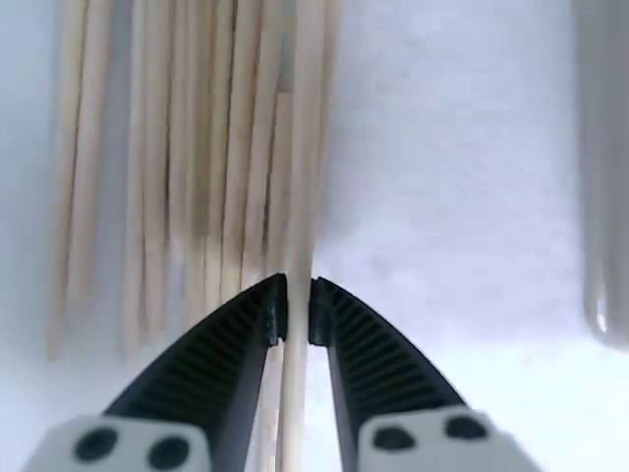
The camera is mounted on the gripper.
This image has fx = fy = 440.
Between the surface at (218, 447) and the surface at (227, 345), the one lying at greater depth is the surface at (227, 345).
The range from the camera to the single chopstick at (303, 147) is 0.120 meters.
Between the pale wall at (601, 197) and the surface at (418, 383), the object deeper in the scene is the pale wall at (601, 197).
The camera depth at the surface at (205, 134) is 0.122 meters.
